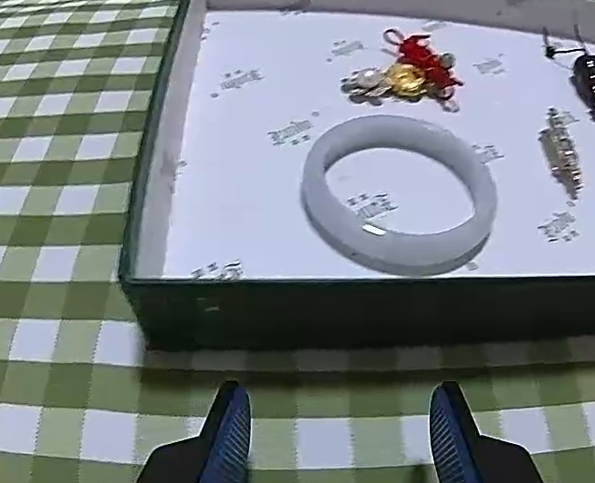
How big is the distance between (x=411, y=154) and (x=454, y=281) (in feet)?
0.300

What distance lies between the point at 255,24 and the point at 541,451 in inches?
9.14

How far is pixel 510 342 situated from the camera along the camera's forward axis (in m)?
0.162

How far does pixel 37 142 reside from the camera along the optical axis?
0.209 m

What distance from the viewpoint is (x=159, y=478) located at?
86 millimetres

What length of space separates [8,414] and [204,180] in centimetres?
10.4

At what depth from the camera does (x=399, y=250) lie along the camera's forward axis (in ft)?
0.575

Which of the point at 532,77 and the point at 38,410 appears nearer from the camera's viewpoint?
the point at 38,410

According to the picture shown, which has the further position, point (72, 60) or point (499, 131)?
point (72, 60)

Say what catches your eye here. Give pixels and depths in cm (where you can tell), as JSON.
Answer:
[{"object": "white jade bangle", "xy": [398, 195]}, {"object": "green tray", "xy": [432, 310], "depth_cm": 14.2}]

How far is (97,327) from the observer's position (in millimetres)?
158

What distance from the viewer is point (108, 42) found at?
10.25 inches

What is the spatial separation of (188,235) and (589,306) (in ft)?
0.413

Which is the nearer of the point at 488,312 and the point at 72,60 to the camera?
the point at 488,312

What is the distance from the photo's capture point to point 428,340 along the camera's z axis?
0.158 meters

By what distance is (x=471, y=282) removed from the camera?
0.131m

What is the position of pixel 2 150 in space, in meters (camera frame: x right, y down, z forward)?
(-0.122, -0.038, 0.206)

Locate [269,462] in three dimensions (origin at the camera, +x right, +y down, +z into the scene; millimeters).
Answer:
(-8, 56, 136)
